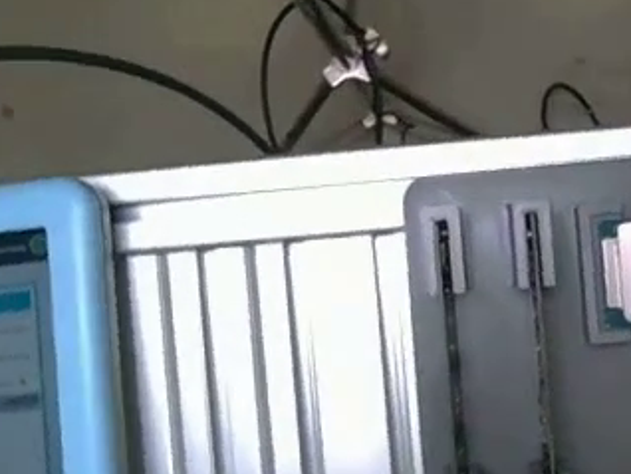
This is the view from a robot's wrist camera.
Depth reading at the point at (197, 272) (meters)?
Close to 0.360 meters.
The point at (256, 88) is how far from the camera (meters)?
The depth is 1.227 meters.
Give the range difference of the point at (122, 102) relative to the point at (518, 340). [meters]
Around 0.945 meters, I think.
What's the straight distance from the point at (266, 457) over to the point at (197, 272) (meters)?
About 0.088 meters apart.
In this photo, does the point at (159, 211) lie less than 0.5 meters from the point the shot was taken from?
yes
